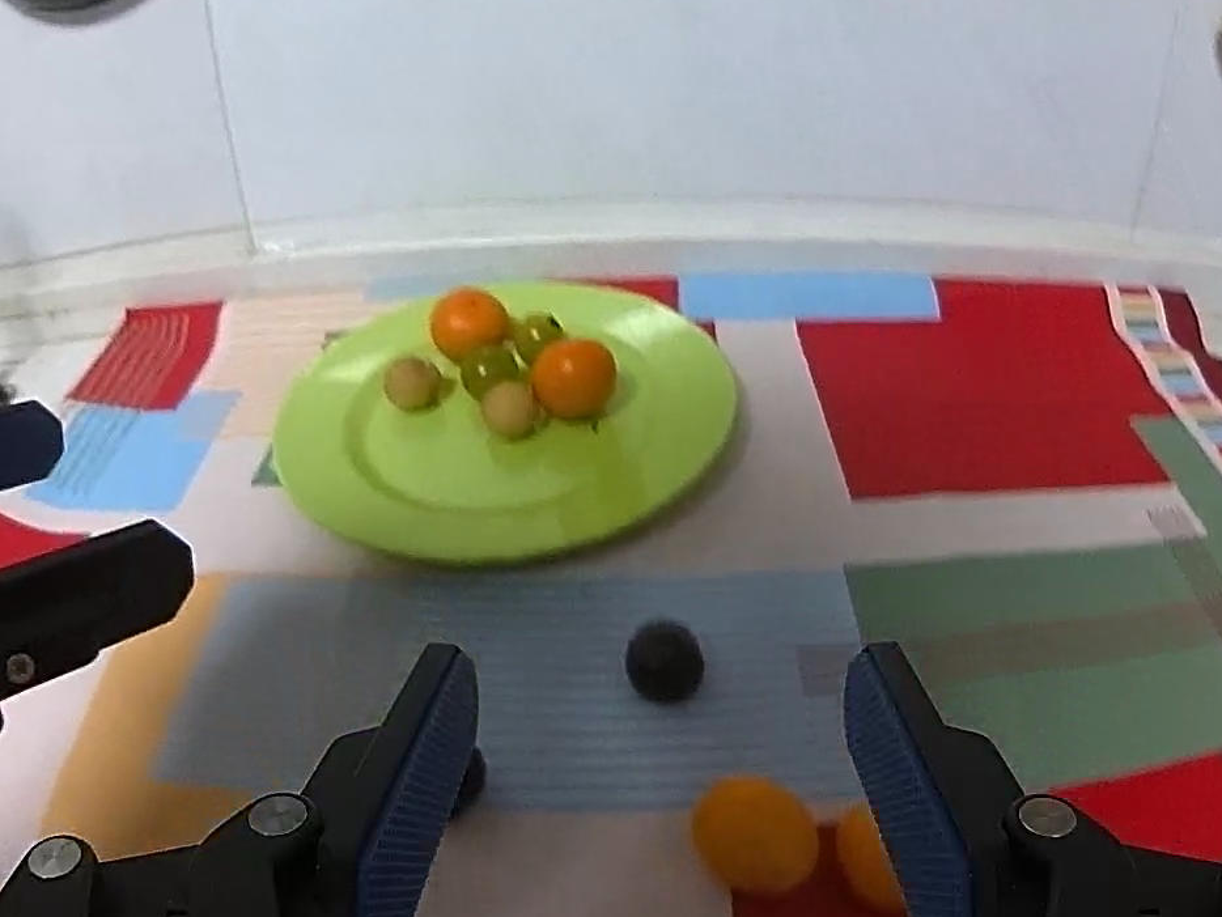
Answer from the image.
Prompt: Does the small orange fruit near (x=572, y=377) measure wider than 20 millimeters across? Reply YES or NO.
Response: YES

Prompt: How much is the distance from the green plate near (x=427, y=483) to the small orange fruit near (x=572, y=377)? Tell me briefly.
Response: Roughly 79 millimeters.

